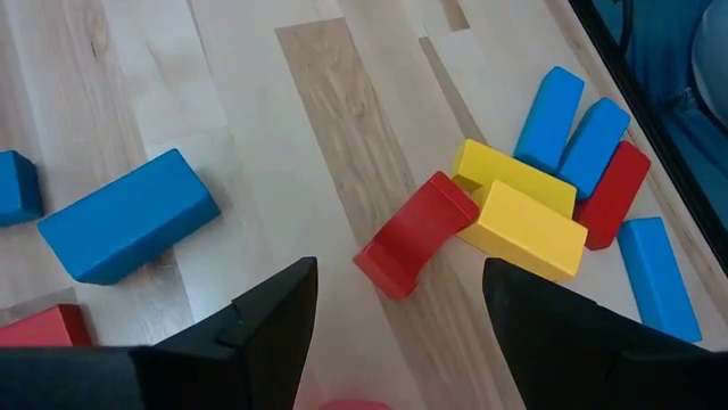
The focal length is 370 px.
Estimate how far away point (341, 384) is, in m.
0.180
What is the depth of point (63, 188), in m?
0.175
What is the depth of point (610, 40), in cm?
28.6
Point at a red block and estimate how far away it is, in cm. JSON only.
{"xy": [412, 232], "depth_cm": 19.8}
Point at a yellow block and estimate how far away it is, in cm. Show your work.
Pixel: (522, 216)
Opposite edges: (480, 210), (579, 262)
Size in pixels = sqrt((579 - 480)**2 + (262 - 210)**2) = 112 px
Physical size ~ 6.0 cm
Depth = focal length * physical size / size in pixels = 370 * 6.0 / 112 = 19.8 cm
